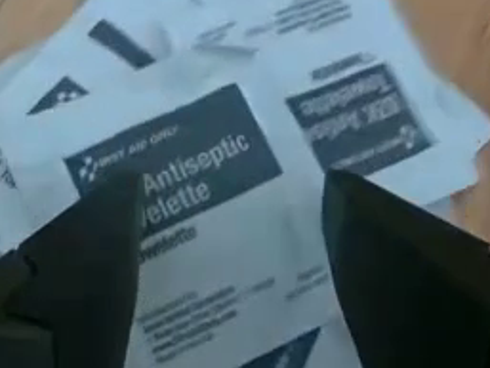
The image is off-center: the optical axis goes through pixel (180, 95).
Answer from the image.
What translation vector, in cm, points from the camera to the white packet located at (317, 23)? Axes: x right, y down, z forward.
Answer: [3.1, -1.6, 14.0]
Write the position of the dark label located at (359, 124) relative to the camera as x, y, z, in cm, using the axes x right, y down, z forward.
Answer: [3.8, 0.6, 13.1]
